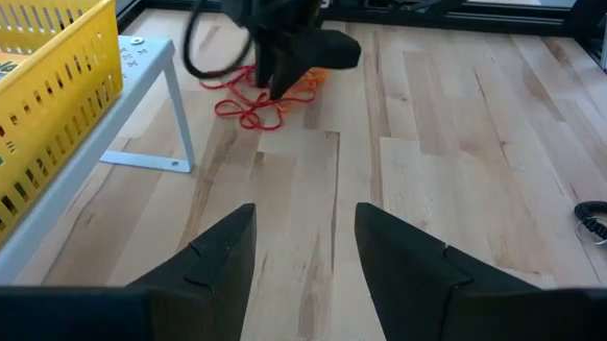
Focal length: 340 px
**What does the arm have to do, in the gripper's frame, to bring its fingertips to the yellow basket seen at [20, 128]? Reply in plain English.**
Go 110 mm left, 21 mm up and 29 mm forward.

